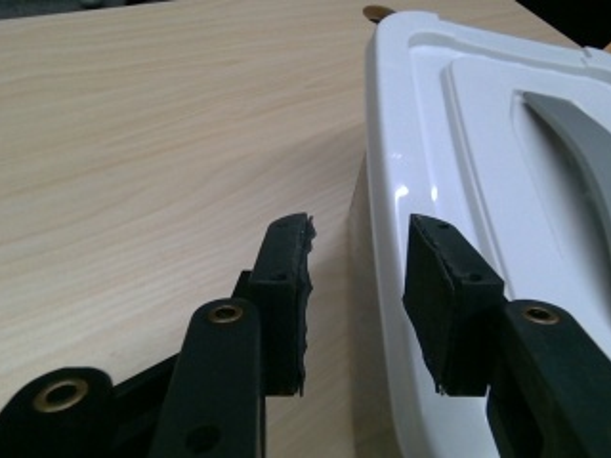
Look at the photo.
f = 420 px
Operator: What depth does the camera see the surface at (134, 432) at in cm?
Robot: approximately 6.3 cm
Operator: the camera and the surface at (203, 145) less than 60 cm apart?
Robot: yes
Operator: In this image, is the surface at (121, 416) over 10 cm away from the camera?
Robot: no
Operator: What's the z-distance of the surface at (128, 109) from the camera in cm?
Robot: approximately 33.0 cm
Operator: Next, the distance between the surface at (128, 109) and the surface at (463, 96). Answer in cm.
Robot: approximately 25.4 cm
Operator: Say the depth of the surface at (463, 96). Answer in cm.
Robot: approximately 19.8 cm
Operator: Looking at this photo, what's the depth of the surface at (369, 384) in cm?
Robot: approximately 23.6 cm
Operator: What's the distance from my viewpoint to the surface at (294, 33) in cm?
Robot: approximately 43.6 cm
